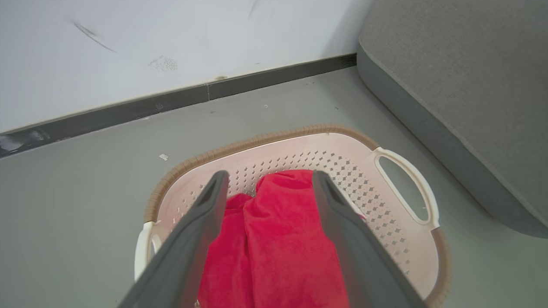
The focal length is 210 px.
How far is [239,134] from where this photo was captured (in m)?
0.455

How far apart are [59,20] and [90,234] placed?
0.986ft

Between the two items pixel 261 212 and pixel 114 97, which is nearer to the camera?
pixel 261 212

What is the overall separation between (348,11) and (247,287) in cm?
56.4

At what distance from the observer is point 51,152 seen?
36.7 cm

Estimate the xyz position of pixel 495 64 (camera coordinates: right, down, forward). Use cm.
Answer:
(33.6, -13.6, 30.0)

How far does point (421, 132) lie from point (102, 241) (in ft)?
2.076

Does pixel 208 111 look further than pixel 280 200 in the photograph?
Yes

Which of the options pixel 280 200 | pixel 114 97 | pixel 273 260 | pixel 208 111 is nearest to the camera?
pixel 273 260

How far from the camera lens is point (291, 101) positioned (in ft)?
1.746

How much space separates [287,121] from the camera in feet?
1.628

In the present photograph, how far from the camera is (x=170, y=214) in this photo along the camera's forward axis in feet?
0.779

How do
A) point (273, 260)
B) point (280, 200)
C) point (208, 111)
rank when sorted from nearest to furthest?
point (273, 260) < point (280, 200) < point (208, 111)

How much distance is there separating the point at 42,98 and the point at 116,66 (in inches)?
4.86

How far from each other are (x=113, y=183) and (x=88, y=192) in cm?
3.9

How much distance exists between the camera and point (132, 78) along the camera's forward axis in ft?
1.200

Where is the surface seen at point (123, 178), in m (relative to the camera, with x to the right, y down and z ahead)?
(-0.261, 0.043, 0.365)

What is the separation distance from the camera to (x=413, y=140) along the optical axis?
0.529 m

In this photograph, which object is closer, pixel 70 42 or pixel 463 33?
pixel 70 42

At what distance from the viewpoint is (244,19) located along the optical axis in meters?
0.377

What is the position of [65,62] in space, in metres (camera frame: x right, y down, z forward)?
(-0.307, -0.134, 0.294)

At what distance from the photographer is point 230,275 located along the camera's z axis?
24.4cm

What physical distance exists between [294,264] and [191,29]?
1.269 feet
